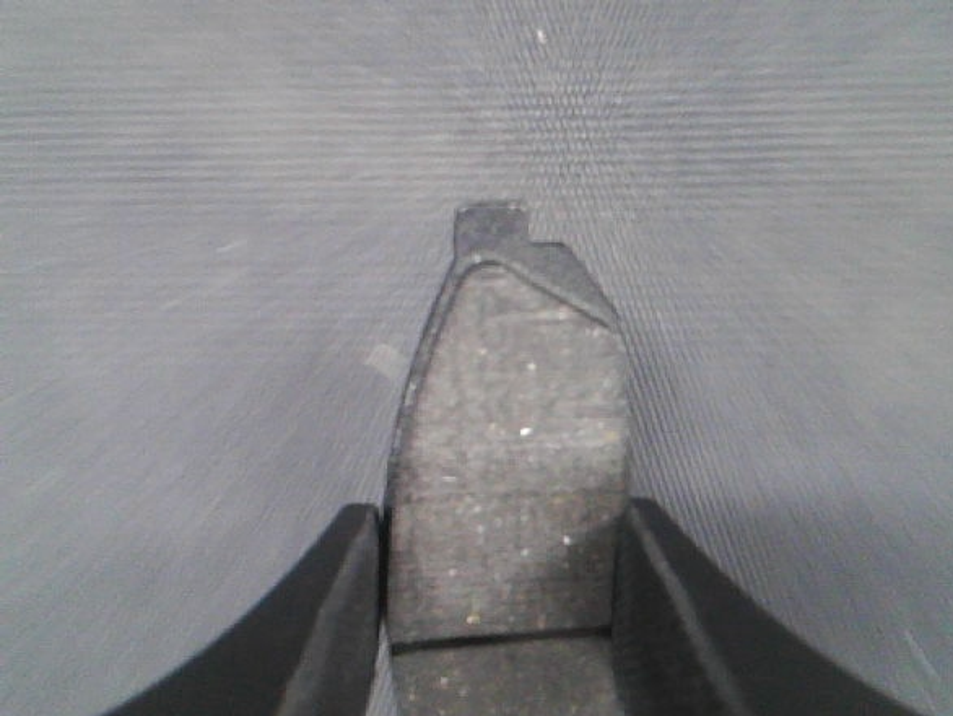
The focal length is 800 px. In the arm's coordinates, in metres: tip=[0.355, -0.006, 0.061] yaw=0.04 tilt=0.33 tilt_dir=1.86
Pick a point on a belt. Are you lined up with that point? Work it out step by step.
Belt: pixel (813, 244)
Spot straight below the gripper: (502, 556)
Gap right in the image ≈ 0.060 m
Gap up in the image ≈ 0.052 m
Image right, in the arm's axes = (cos(yaw), sin(yaw)) = (cos(0.04), sin(0.04)) = (0.999, 0.040)
Image up, in the arm's axes = (-sin(yaw), cos(yaw)) = (-0.040, 0.999)
Move = gap right × image right + gap up × image up = 0.060 × (0.999, 0.040) + 0.052 × (-0.040, 0.999) = (0.058, 0.054) m
New position = tip + move = (0.355, -0.006) + (0.058, 0.054) = (0.413, 0.048) m
Length of the move = √(0.058² + 0.054²) = 0.079 m
Lined up (within 0.02 m)? 0.079 ≥ 0.02, so no
